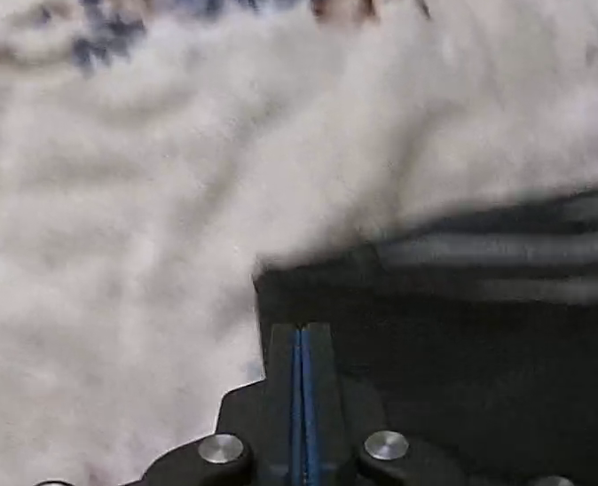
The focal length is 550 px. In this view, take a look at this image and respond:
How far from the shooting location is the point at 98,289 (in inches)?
8.03

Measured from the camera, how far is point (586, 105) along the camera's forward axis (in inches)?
9.90

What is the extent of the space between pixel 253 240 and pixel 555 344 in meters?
0.13

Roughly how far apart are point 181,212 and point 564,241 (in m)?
0.17

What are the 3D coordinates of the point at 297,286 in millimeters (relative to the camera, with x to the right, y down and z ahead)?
(0, 16, 205)

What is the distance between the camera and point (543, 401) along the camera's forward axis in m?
0.19

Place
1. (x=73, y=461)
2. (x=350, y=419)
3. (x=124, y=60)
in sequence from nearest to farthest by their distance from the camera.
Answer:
(x=350, y=419) → (x=73, y=461) → (x=124, y=60)

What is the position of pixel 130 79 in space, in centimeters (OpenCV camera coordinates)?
(-8.1, -7.8, 24.4)

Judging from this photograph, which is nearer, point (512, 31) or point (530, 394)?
point (530, 394)

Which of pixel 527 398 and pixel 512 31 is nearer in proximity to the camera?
pixel 527 398

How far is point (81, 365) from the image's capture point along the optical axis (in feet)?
0.63

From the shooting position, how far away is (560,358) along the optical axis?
0.20m

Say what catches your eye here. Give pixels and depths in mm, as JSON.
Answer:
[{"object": "floral bed blanket", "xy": [21, 124], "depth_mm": 229}]

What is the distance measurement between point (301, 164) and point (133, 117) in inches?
3.17

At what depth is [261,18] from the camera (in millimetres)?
261

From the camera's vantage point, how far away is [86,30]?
25.4cm

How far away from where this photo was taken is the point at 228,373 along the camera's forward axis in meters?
0.20

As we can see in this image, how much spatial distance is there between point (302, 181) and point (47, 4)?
0.589 feet
